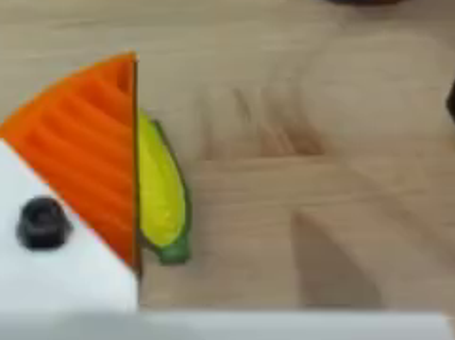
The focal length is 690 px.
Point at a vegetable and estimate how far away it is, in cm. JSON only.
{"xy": [163, 189], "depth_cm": 37.1}
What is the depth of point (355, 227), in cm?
39.7
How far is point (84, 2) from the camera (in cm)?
47.1
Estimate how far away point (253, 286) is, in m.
0.377
